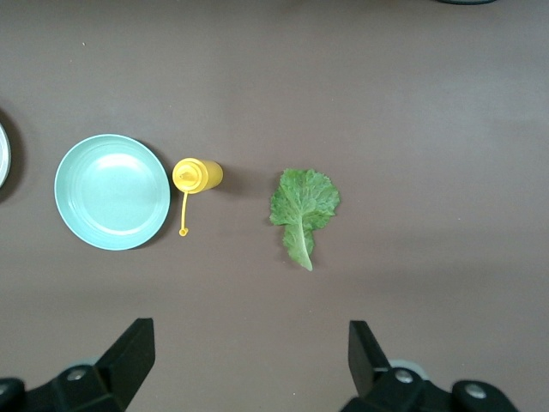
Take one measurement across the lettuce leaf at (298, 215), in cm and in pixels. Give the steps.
Actual span ≈ 14.0 cm
Opposite edges: (286, 246), (317, 172)
Span in pixels = sqrt((317 - 286)^2 + (246 - 172)^2) = 80 px
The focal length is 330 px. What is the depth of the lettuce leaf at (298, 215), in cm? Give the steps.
Distance = focal length * actual span / span in pixels = 330 * 14.0 / 80 = 57.8 cm
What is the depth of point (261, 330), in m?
0.618
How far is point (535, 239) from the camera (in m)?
0.591
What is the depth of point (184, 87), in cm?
56.3
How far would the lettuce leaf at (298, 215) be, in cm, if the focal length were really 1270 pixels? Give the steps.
Distance = focal length * actual span / span in pixels = 1270 * 14.0 / 80 = 222.2 cm
